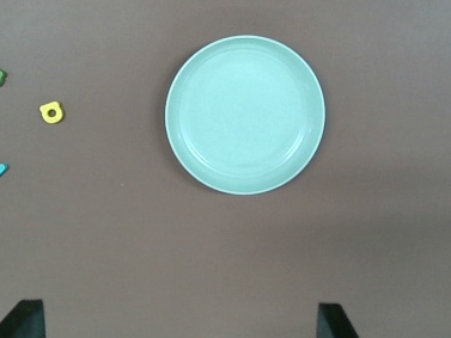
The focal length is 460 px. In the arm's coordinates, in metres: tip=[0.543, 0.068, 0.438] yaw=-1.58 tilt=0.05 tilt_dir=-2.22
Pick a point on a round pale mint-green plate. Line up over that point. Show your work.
Round pale mint-green plate: at (245, 102)
Going straight down, the gripper lands at: (191, 143)
Gap right in the image ≈ 0.071 m
Gap up in the image ≈ 0.051 m
Image right, in the arm's axes = (cos(yaw), sin(yaw)) = (cos(-1.58), sin(-1.58)) = (-0.009, -1.000)
Image up, in the arm's axes = (-sin(yaw), cos(yaw)) = (1.000, -0.009)
Move = gap right × image right + gap up × image up = 0.071 × (-0.009, -1.000) + 0.051 × (1.000, -0.009) = (0.050, -0.071) m
New position = tip + move = (0.543, 0.068) + (0.050, -0.071) = (0.593, -0.003) m
Distance to move = √(0.050² + (-0.071)²) = 0.087 m
Lined up before moving (within 0.02 m)? 0.087 ≥ 0.02, so no
